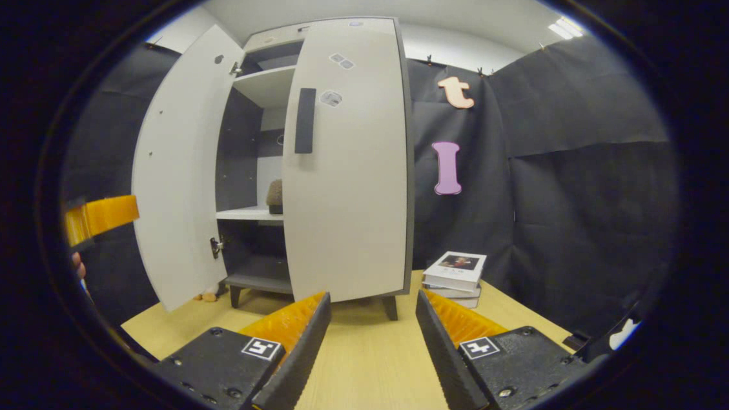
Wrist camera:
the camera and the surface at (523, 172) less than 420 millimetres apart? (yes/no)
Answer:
no
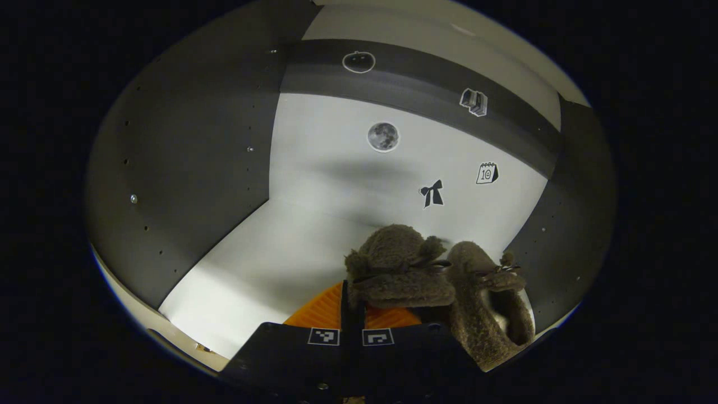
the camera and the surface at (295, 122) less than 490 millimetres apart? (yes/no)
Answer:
yes
